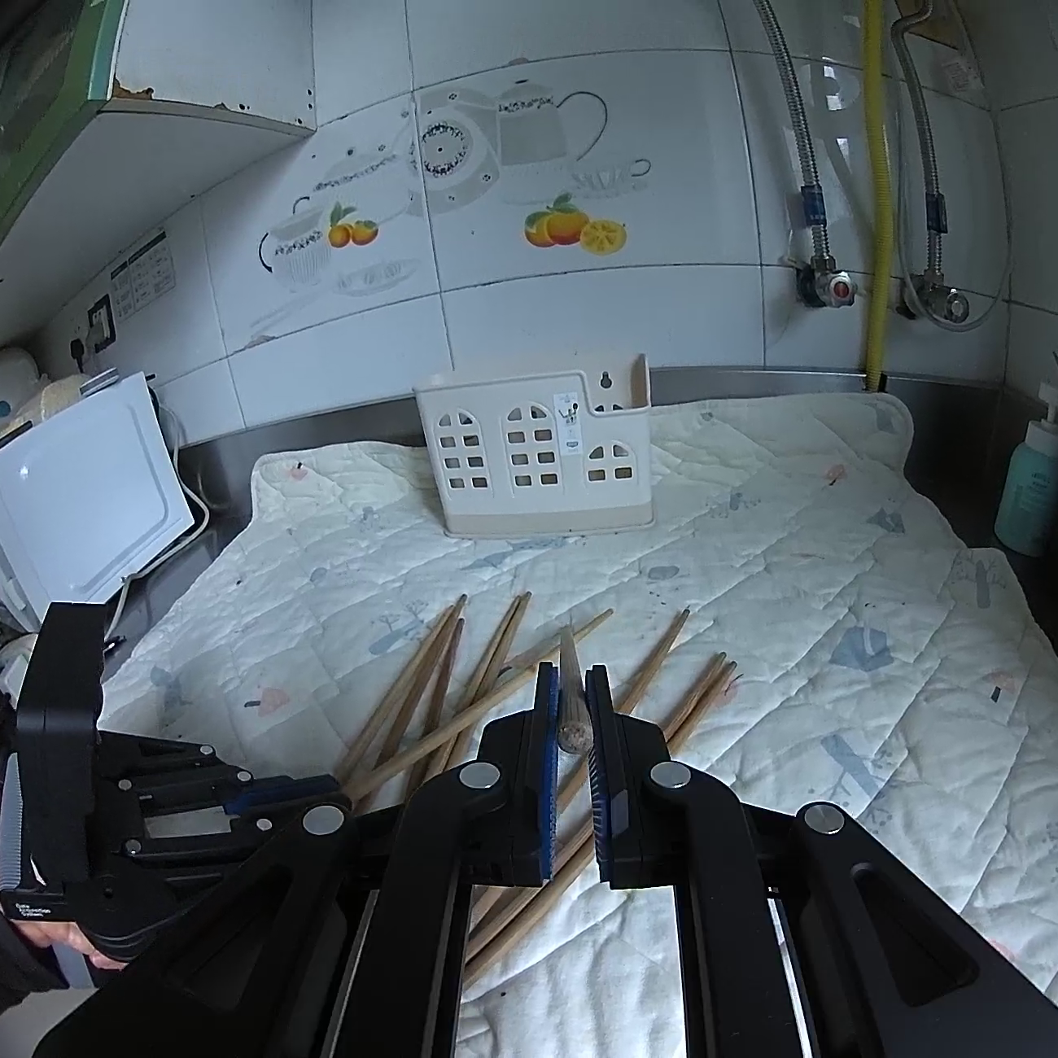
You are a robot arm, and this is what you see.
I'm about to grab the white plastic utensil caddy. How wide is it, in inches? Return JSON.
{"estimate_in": 7.4}

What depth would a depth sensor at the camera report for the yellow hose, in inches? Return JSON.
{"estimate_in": 13.5}

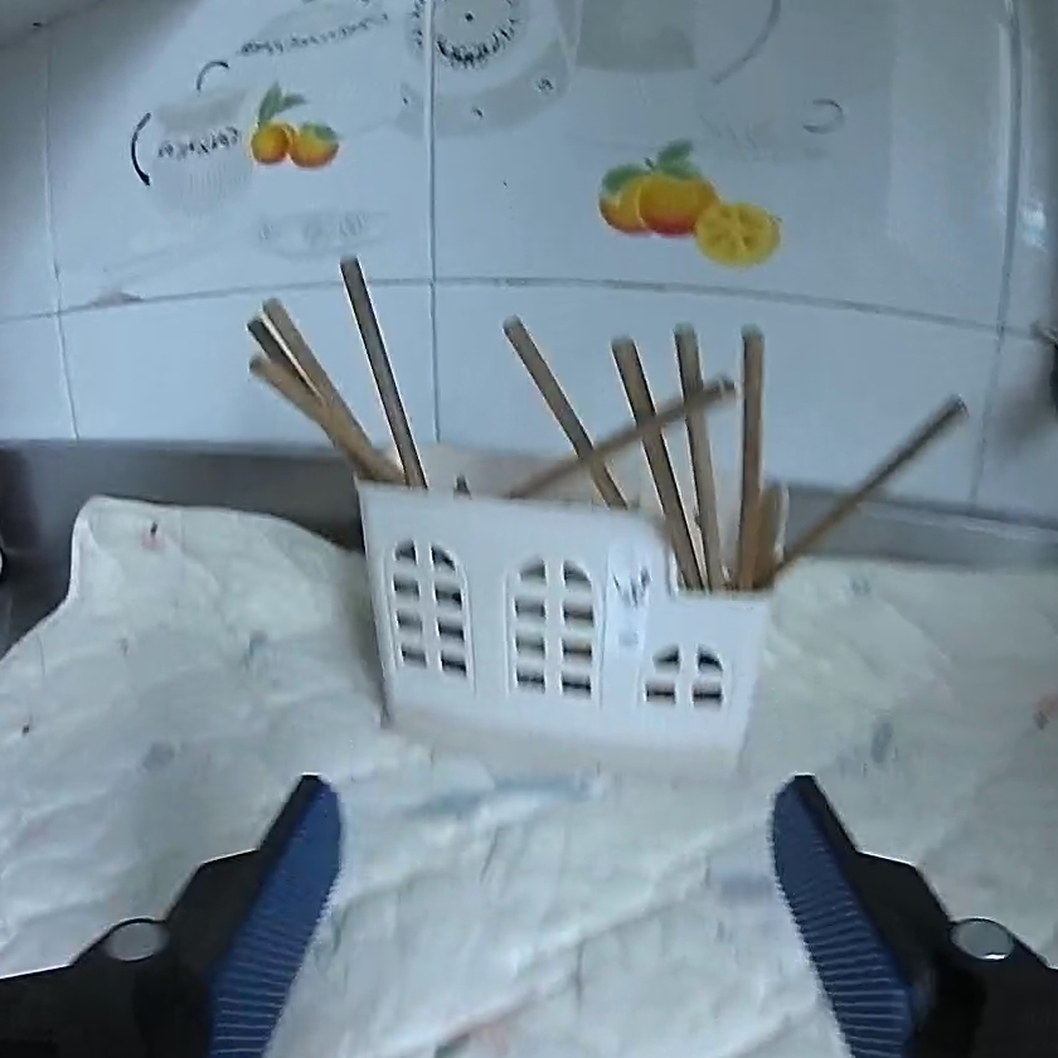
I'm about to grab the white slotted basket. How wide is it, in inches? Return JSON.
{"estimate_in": 7.3}

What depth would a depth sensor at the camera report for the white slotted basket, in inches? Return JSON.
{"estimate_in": 13.9}

